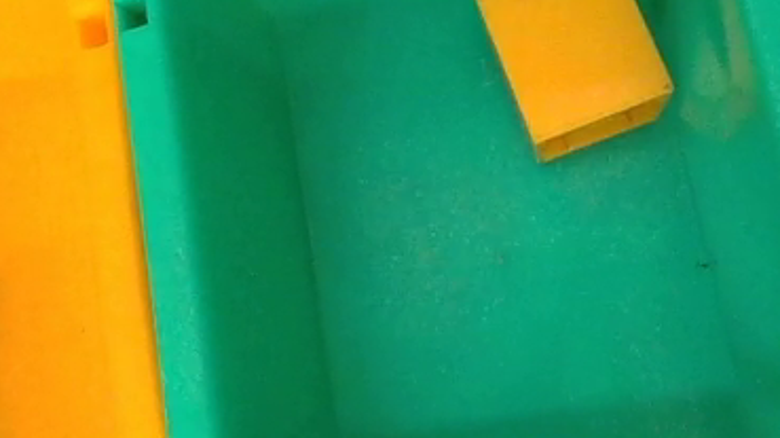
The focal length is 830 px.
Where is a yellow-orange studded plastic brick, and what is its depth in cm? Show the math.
Pixel: (567, 26)
Opposite edges: (504, 71), (641, 16)
Apparent span = sqrt((641 - 504)^2 + (71 - 16)^2) = 148 px
Real span ≈ 3.1 cm
Depth = focal length * real span / apparent span = 830 * 3.1 / 148 = 17.4 cm
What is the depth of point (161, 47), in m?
0.158
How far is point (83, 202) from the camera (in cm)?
24.5
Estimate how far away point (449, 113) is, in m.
0.220
